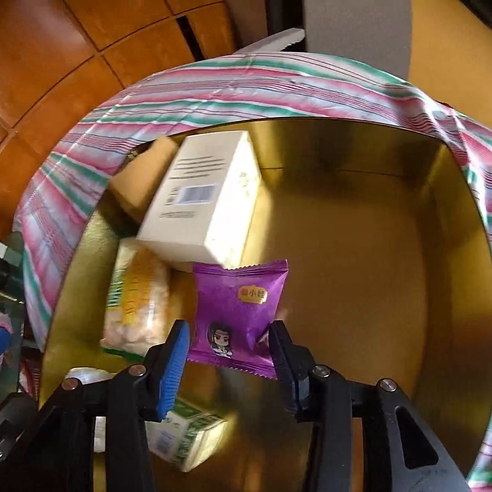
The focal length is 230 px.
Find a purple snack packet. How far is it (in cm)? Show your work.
Pixel: (238, 301)
Endpoints: (235, 368), (240, 268)
Span in the image = sqrt((240 - 235)**2 + (368 - 268)**2) = 100 px
Real span ~ 5.3 cm
Depth = focal length * real span / span in the image = 230 * 5.3 / 100 = 12.2 cm
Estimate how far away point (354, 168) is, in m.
0.157
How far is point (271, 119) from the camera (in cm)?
14.3
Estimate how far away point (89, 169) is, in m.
0.305
